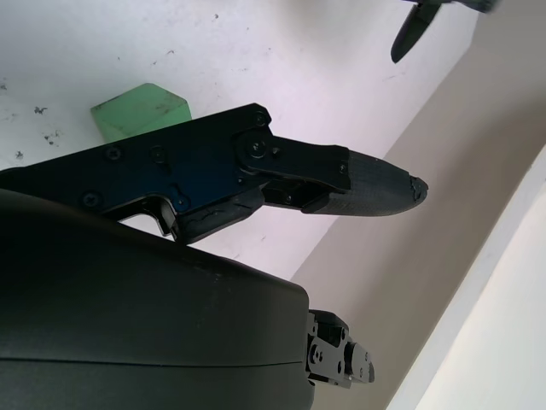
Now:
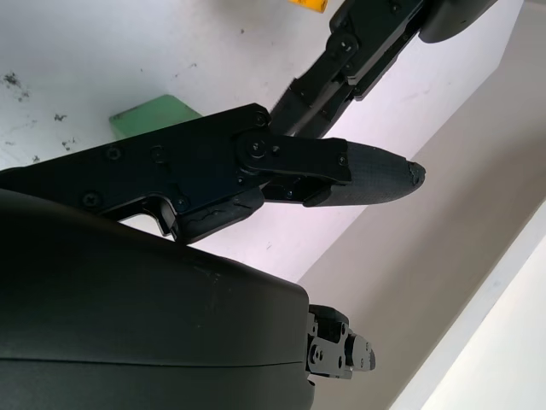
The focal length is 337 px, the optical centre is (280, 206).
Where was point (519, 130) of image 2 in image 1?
[498, 105]
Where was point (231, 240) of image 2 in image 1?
[224, 231]
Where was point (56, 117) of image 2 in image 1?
[36, 110]
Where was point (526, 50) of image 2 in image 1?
[498, 26]
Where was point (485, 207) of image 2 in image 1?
[472, 183]
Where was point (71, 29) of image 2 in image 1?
[43, 17]
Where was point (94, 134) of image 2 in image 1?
[76, 127]
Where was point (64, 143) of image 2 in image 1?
[46, 137]
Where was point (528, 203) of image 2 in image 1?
[513, 176]
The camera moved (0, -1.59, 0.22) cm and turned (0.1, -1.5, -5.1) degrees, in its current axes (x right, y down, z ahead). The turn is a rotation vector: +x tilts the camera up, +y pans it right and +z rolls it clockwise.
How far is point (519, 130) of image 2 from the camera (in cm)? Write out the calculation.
Same point in image 1: (498, 105)
Lens distortion: small
With the camera's turn undone = (498, 105) rotated by (-0.1, 1.5, 5.1) degrees = (519, 124)
Shift in y = 124 − 130 = -6 px, too small to triangulate
Depth by eye ≈ 91.7 cm
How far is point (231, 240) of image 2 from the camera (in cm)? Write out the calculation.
Same point in image 1: (224, 231)
Lens distortion: small
With the camera's turn undone = (224, 231) rotated by (-0.1, 1.5, 5.1) degrees = (231, 227)
Shift in y = 227 − 240 = -13 px
Pixels from centre = 227 − 206 = 21 px
Depth = (focal length × move down − pixels from centre × move ahead) ÷ shift = (337 × (-1.59) − 21 × 0.22) ÷ (-13) = (-535.83 − 4.62) ÷ (-13) = -540.45 ÷ (-13) = 41.6 cm
